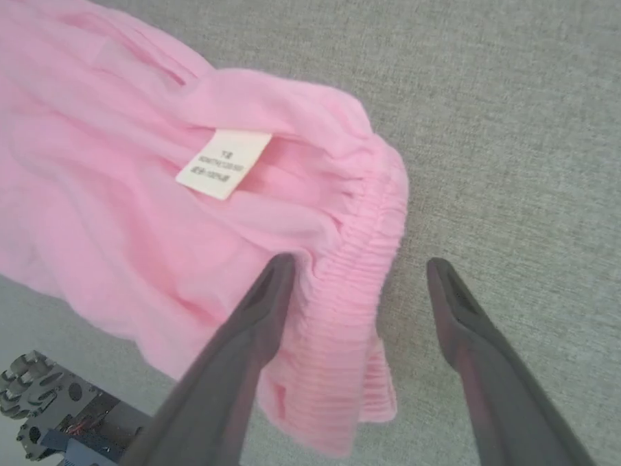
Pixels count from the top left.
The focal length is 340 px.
Measured in 3D, the distance from the spot at pixel (508,232) to the label at (223,163) is 11.4 centimeters.
The z-distance from the camera to the label at (223,163) is 13.8 centimeters.
The spot at pixel (19,205) and the spot at pixel (237,29) sit about 15.4 centimeters from each other.
The spot at pixel (171,180) has a depth from the camera of 15.3 centimeters.
Between the spot at pixel (19,205) and the spot at pixel (237,29), the one lying at greater depth is the spot at pixel (19,205).
